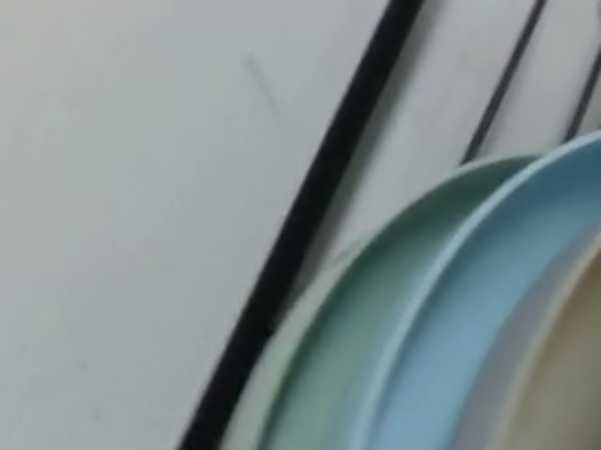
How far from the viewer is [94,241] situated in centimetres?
37.5

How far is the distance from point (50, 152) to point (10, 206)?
0.065 feet

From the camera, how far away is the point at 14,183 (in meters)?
0.36

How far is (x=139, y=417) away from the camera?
384 millimetres

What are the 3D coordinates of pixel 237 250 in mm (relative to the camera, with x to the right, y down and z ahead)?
(-19, 8, 413)

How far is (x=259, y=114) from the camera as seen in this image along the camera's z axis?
1.378ft

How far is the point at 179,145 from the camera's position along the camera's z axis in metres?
0.40

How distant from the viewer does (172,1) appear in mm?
398

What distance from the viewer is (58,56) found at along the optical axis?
370mm

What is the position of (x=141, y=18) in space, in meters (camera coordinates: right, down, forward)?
(-0.046, -0.059, 0.390)

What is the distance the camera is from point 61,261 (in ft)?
1.20

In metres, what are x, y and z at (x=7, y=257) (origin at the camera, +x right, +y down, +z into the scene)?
(-0.078, 0.008, 0.355)

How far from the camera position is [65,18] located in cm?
37.3
